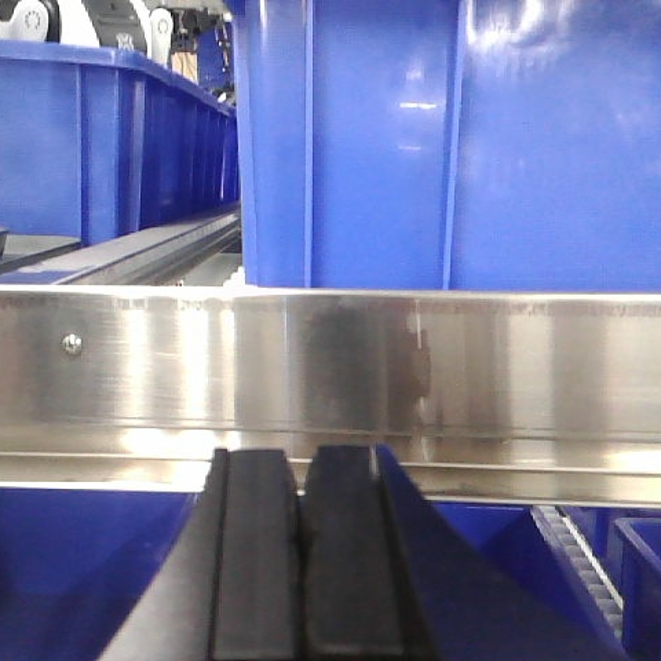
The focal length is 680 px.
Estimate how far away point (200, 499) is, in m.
0.099
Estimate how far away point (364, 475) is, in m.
0.106
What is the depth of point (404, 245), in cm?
31.9
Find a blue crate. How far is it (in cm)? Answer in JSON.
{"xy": [32, 138], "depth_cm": 54.5}
